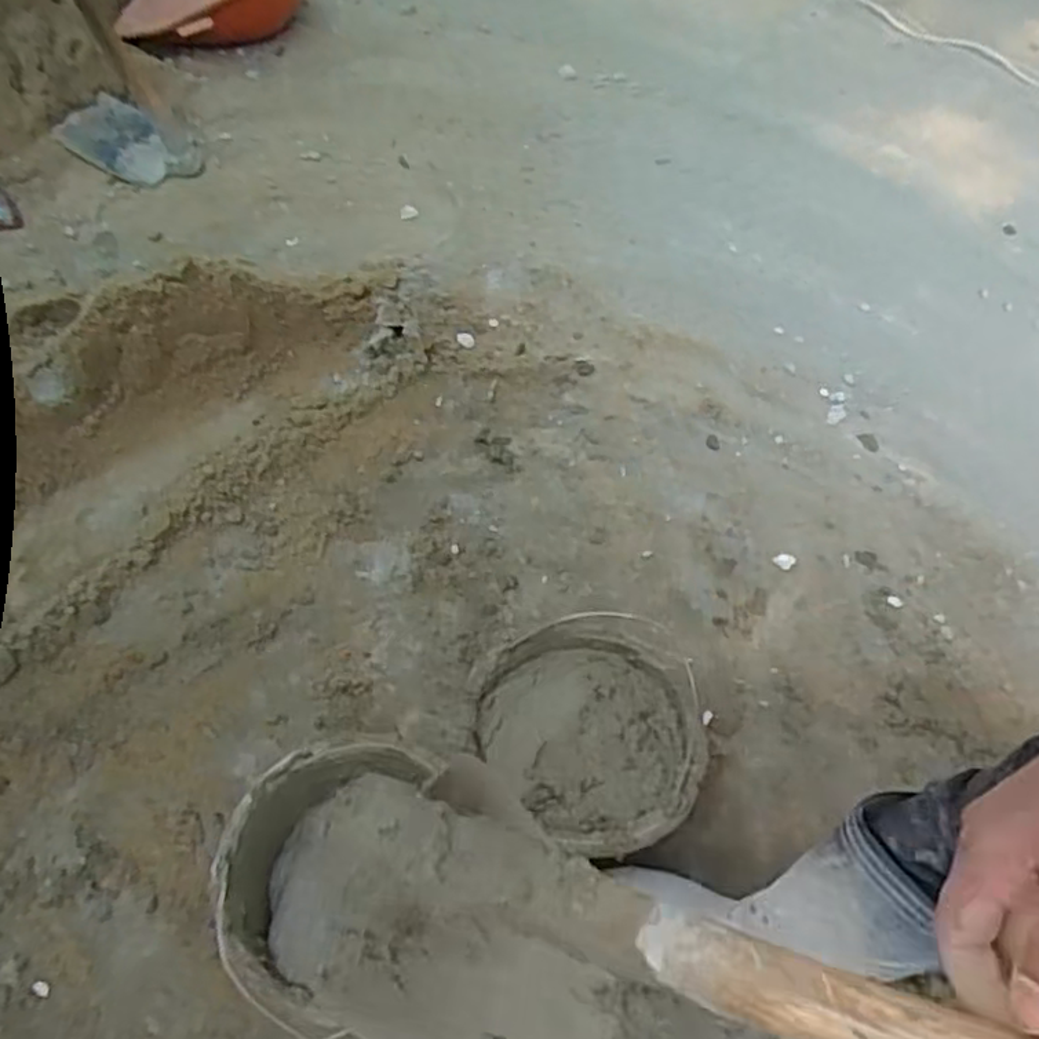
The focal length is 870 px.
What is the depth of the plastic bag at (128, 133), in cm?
167.8
